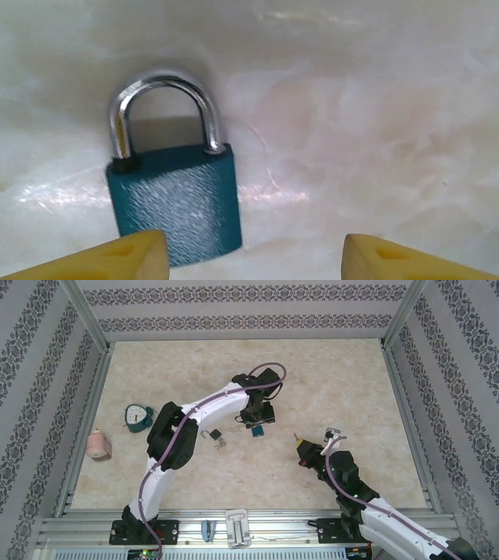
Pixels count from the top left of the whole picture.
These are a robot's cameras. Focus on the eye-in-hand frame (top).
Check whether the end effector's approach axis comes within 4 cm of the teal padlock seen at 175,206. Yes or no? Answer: Yes.
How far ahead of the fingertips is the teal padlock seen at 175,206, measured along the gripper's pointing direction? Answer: 2.2 cm.
